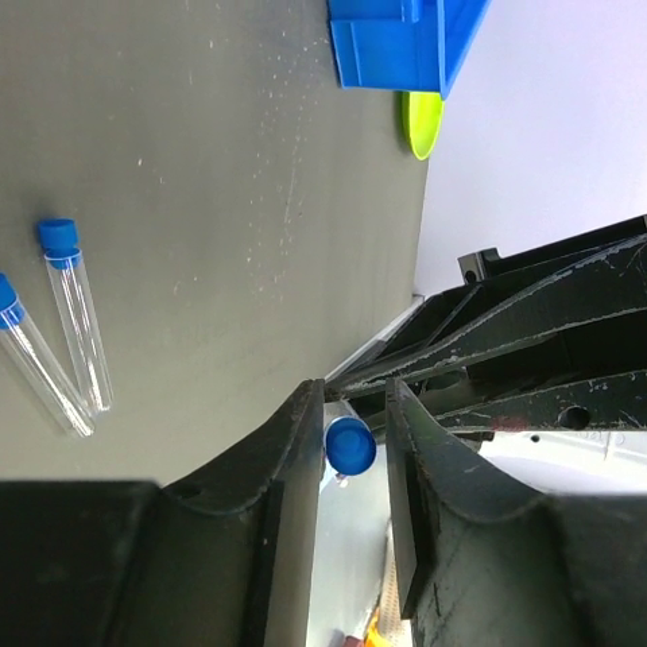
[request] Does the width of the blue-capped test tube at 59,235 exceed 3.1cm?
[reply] Nope
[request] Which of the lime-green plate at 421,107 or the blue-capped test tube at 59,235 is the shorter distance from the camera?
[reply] The blue-capped test tube
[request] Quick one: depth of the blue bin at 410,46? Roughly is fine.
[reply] Around 36cm
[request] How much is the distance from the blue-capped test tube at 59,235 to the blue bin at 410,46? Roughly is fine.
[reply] Around 28cm
